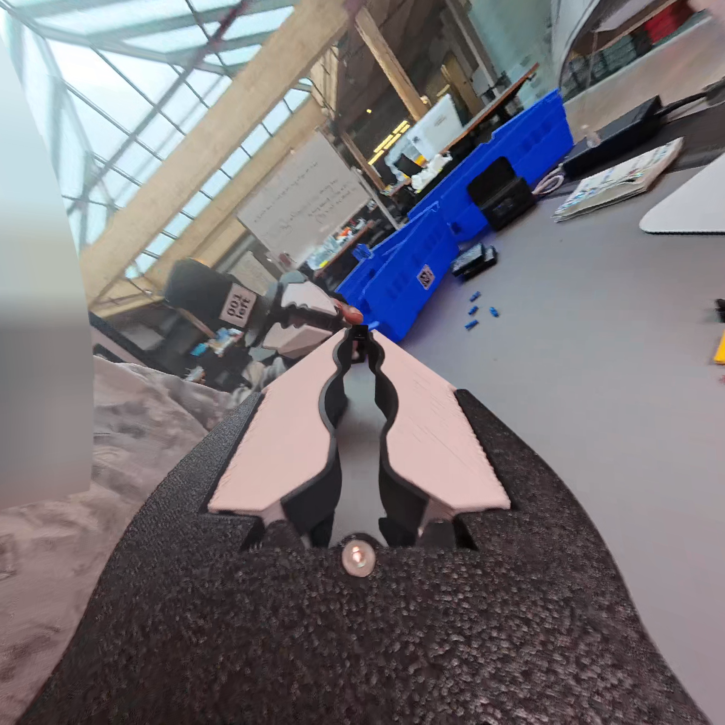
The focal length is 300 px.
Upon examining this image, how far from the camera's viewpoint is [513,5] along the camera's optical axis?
159.30 inches

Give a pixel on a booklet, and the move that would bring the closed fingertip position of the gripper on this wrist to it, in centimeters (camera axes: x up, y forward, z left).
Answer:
(616, 184), offset (18.1, 18.2, -27.9)

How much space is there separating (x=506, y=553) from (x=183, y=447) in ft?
1.160

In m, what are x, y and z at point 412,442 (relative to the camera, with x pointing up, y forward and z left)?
(-0.021, 0.078, -0.013)

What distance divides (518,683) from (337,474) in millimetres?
48

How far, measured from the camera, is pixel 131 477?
10.28 inches

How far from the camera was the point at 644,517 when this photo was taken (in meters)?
0.140

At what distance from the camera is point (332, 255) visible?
295.0 cm

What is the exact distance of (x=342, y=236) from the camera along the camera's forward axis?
353.6cm

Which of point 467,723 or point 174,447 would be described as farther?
point 174,447

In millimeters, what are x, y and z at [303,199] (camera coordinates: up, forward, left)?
(1264, 2366, 457)

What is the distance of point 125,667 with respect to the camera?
40 millimetres

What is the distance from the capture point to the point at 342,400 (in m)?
0.454

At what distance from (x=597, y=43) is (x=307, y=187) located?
2.458m

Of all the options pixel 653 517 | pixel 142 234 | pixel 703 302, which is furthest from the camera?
pixel 142 234

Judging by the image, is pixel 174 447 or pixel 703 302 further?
pixel 174 447

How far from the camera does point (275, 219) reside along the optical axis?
238.7 cm

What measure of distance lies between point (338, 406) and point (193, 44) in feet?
23.506
